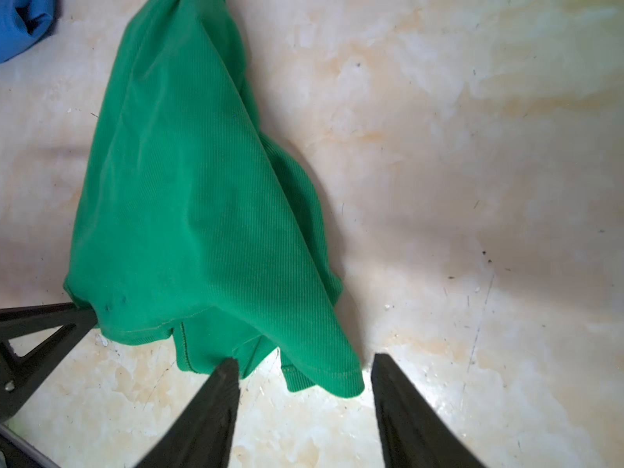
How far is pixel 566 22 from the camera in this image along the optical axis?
0.144m

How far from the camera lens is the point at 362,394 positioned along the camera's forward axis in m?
0.182

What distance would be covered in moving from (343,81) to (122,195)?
0.603ft

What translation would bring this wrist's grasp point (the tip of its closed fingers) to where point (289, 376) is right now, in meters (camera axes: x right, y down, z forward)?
(-0.012, 0.048, 0.096)

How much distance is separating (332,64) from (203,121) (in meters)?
0.099

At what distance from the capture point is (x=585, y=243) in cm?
14.3

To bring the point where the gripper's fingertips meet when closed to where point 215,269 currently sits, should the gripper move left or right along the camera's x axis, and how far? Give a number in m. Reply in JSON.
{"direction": "left", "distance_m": 0.054}

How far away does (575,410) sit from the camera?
0.474 feet

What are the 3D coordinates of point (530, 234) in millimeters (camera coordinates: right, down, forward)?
(122, 0, 150)

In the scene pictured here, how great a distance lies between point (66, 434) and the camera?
29.5cm

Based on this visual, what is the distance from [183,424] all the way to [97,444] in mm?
336

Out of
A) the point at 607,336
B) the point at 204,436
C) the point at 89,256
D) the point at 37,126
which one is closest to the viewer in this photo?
the point at 204,436

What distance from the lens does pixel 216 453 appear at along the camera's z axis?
7.6cm

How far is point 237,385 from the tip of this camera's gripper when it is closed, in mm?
23

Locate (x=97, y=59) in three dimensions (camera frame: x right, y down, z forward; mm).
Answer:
(-236, -180, 277)

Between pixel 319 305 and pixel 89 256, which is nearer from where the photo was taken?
pixel 319 305

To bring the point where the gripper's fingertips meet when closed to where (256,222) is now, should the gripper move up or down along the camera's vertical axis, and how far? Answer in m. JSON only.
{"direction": "up", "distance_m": 0.056}

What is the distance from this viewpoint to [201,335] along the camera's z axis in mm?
219

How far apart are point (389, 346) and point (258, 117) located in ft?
0.608

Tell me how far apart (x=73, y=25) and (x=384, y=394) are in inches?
18.02

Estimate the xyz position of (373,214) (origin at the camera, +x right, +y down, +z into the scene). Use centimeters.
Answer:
(4.2, -1.2, 17.9)

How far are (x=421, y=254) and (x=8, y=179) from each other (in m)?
0.516

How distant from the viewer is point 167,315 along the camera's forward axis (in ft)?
0.641

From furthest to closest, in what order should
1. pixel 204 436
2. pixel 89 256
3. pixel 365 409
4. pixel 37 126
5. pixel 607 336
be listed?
1. pixel 37 126
2. pixel 89 256
3. pixel 365 409
4. pixel 607 336
5. pixel 204 436

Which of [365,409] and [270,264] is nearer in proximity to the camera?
[270,264]

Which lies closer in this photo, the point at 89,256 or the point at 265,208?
the point at 265,208

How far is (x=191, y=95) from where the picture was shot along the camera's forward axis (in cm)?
16.9
